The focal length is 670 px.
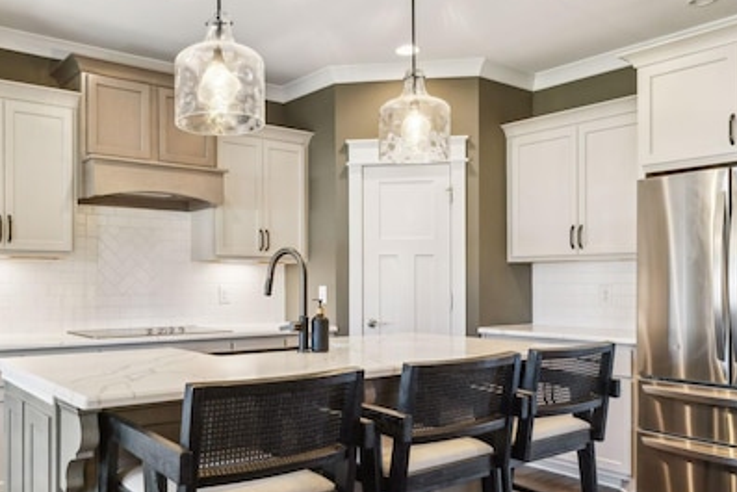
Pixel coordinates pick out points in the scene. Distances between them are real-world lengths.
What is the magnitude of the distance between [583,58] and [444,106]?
7.10 ft

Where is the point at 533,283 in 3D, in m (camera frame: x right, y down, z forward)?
(1.21, 0.29, 5.19)

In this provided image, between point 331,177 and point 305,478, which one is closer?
point 305,478

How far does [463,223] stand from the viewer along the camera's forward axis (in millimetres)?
4739

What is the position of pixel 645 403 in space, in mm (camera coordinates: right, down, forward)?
(1465, 854, 3764)

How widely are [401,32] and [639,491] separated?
2932mm

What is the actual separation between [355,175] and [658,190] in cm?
192

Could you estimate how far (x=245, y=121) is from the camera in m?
2.49

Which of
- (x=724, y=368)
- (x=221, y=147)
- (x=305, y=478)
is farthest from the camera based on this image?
(x=221, y=147)

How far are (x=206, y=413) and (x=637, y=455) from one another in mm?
3072

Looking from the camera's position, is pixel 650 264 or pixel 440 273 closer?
pixel 650 264

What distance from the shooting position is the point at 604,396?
2.71 m

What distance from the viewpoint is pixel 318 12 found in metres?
3.83

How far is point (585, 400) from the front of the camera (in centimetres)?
263

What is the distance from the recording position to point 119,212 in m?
4.32

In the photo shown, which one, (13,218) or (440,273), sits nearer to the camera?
(13,218)

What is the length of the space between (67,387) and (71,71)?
9.52 ft

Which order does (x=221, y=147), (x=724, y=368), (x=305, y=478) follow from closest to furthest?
(x=305, y=478) → (x=724, y=368) → (x=221, y=147)

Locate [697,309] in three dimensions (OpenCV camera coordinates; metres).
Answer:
(1.62, 0.33, 3.58)

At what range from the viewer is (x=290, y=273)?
5146 millimetres

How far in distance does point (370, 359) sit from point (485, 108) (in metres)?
2.94

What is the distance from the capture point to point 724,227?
11.5 ft

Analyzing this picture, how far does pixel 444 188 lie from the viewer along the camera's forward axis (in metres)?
4.77
